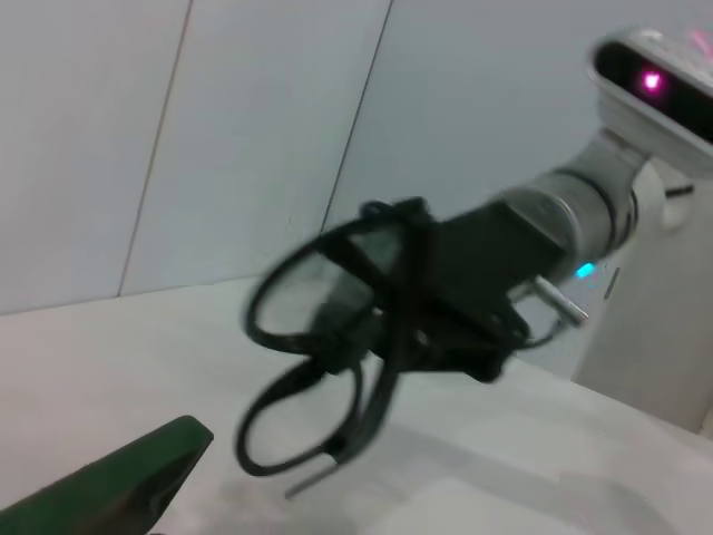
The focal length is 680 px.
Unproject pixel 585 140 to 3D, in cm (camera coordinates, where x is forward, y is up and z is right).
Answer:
(82.0, 15.6, 28.3)

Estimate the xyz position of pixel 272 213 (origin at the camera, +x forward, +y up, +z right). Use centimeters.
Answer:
(83.2, 7.1, -9.5)

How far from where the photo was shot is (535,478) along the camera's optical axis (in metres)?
0.55

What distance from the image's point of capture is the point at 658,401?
181.1 cm

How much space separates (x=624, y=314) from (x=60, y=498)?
1.61 metres

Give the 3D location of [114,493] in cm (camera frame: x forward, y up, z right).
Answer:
(23.5, -7.7, -8.1)

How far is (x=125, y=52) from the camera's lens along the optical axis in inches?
21.05

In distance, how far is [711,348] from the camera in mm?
1812

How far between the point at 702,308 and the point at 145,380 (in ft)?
5.30

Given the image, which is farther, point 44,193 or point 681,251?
point 681,251

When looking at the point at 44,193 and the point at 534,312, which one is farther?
the point at 534,312

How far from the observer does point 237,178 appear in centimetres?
73.8

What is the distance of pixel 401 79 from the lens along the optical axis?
905mm

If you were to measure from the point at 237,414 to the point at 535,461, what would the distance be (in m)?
0.26

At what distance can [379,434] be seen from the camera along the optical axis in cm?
53.8

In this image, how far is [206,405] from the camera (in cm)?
49.6

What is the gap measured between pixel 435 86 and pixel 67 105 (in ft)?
1.68

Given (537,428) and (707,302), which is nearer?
(537,428)

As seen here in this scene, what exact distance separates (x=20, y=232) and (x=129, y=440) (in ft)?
0.63

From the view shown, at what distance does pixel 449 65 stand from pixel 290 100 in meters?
0.23

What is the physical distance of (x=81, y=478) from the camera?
231mm

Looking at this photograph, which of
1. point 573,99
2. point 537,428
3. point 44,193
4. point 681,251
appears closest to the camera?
point 44,193

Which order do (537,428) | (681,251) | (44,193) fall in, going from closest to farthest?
(44,193) → (537,428) → (681,251)
